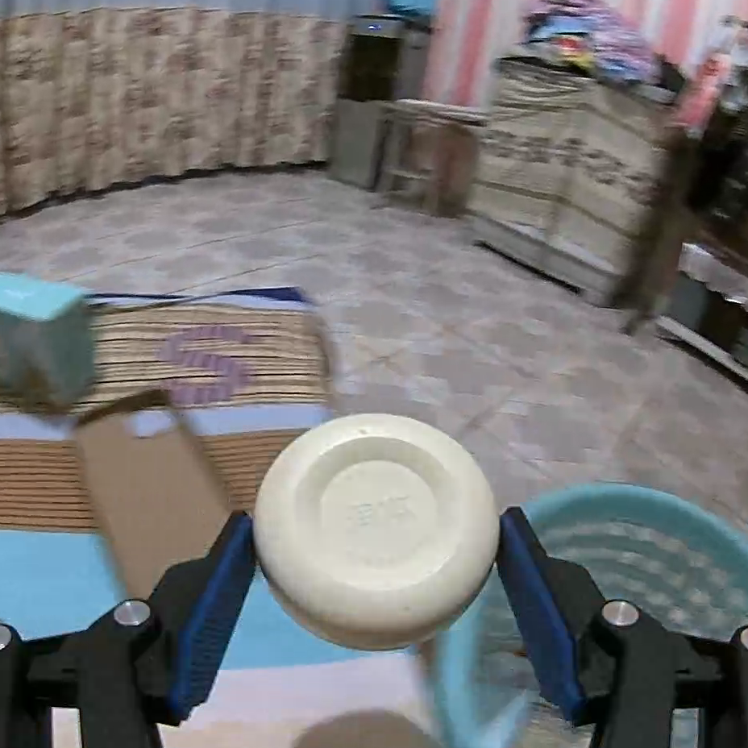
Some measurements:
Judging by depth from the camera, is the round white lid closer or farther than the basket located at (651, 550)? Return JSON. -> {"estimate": "closer"}
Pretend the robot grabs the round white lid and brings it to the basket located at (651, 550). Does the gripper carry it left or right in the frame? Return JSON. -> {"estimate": "right"}
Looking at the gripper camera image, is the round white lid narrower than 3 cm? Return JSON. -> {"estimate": false}
